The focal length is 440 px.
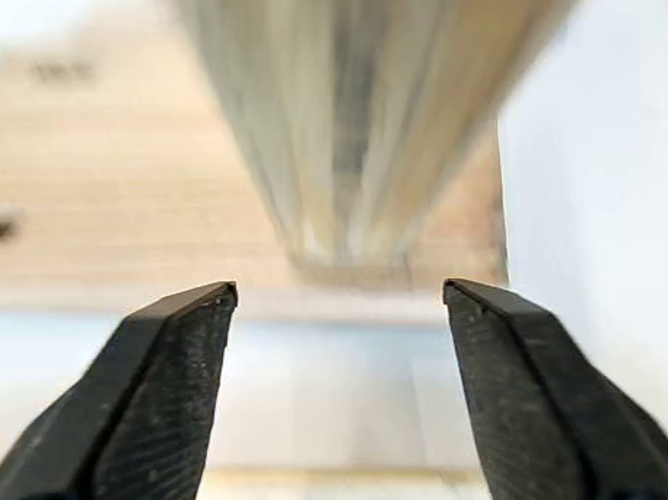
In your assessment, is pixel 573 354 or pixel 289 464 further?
pixel 289 464

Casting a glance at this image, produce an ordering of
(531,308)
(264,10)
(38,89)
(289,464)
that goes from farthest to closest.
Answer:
(38,89) → (289,464) → (531,308) → (264,10)

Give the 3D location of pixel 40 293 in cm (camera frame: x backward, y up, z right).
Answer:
(-15.4, -1.5, -10.3)

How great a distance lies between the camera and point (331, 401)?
13.9 cm

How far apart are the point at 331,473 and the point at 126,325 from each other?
0.079 meters

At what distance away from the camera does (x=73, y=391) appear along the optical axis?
6.0 centimetres

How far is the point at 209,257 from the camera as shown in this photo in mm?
142

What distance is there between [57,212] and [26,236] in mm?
14

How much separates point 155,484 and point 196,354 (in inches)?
0.85

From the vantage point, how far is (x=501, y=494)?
70mm

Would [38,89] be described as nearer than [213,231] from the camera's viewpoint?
No

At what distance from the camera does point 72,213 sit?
0.535 feet

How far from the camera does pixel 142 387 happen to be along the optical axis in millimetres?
60

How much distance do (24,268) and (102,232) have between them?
1.19 inches

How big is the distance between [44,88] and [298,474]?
19.3cm

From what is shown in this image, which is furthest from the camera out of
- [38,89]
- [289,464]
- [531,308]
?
[38,89]

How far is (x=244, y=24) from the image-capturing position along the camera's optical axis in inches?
2.14

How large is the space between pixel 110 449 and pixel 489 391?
0.058 m

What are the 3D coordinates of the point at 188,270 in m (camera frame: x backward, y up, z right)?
(-0.142, -0.007, -0.047)

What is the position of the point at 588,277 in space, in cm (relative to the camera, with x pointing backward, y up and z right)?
(-15.4, -1.0, 8.8)

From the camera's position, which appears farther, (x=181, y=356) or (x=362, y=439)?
(x=362, y=439)

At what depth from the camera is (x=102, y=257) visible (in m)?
0.154

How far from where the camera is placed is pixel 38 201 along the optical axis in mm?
165
